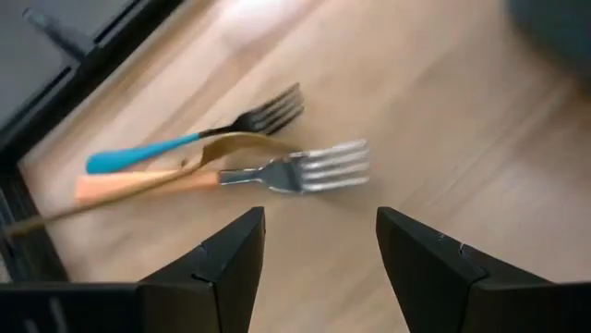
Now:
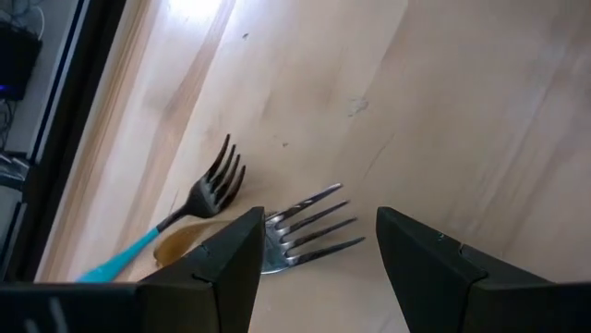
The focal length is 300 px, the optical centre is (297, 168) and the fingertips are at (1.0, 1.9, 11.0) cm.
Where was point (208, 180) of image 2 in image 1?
[259, 112]
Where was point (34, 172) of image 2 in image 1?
[97, 50]
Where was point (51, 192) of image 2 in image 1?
[102, 71]
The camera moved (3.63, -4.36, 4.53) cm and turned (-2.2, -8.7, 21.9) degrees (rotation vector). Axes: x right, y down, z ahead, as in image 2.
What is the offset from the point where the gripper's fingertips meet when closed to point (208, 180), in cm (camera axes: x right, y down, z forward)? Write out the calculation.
In image 1: (259, 112)
Lens distortion: small
Corrected for the turn = (259, 112) rotated by (2.2, 8.7, -21.9) degrees = (283, 111)
Disparity in x = 283 - 208 = 75 px
Pixels from centre = 283 - 297 = -14 px
Depth = (focal length * move right - pixels from centre * move ahead) / disparity = (300 * 3.63 - (-14) * 4.53) / 75 = (1089 - (-63.42)) / 75 = 1152.42 / 75 = 15.4 cm
Right of the camera = (x - centre x) * depth / focal length = (208 - 297) * 15.4 / 300 = -4.6 cm
Down from the camera = (y - centre y) * depth / focal length = (180 - 168) * 15.4 / 300 = 0.6 cm
Offset = (right, down, depth) - fingertips = (-4.6, 0.6, 15.4) - (1.0, 1.9, 11.0) = (-5.6, -1.3, 4.4) cm
Would closing now pinch that exact spot? no
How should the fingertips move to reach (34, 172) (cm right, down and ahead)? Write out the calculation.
In image 1: (97, 50)
Lens distortion: small
Corrected for the turn = (97, 50) rotated by (2.2, 8.7, -21.9) degrees = (127, 117)
Disparity in x = 127 - 34 = 93 px
Pixels from centre = 127 - 297 = -170 px
Depth = (focal length * move right - pixels from centre * move ahead) / disparity = (300 * 3.63 - (-170) * 4.53) / 93 = (1089 - (-770.1)) / 93 = 1859.1 / 93 = 20.0 cm
Right of the camera ~ -17.8 cm
Down from the camera ~ 0.2 cm
Offset = (right, down, depth) - fingertips = (-17.8, 0.2, 20.0) - (1.0, 1.9, 11.0) = (-18.8, -1.7, 9.0) cm
Would closing now pinch that exact spot? no
